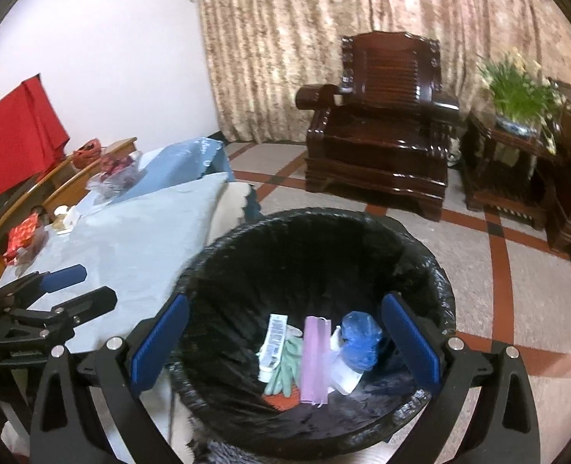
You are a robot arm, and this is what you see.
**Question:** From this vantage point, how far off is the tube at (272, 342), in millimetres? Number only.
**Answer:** 400

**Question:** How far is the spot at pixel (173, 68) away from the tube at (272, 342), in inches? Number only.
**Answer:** 96.9

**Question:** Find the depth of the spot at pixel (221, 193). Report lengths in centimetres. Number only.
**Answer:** 50.3

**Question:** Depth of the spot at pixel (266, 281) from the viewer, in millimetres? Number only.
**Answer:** 399

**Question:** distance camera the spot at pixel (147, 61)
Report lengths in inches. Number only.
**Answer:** 56.4

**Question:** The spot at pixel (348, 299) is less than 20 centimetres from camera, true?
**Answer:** No

